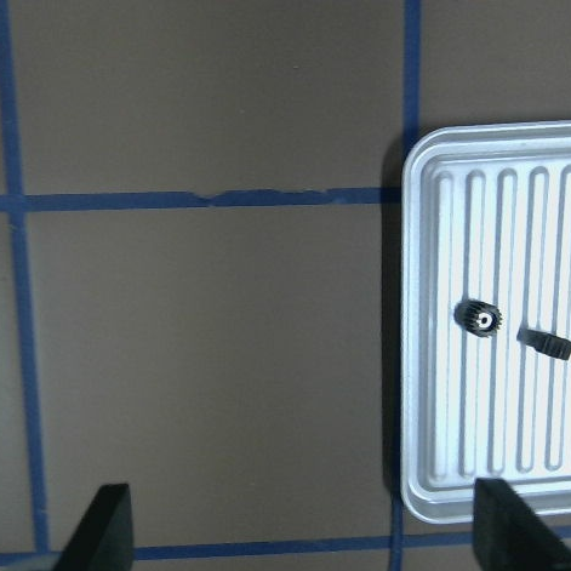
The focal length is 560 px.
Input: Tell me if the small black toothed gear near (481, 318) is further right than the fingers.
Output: yes
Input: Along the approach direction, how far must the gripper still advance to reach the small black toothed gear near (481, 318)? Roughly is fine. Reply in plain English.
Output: In the gripper's forward direction, the gap from the tips to the small black toothed gear near (481, 318) measures 0.21 metres.
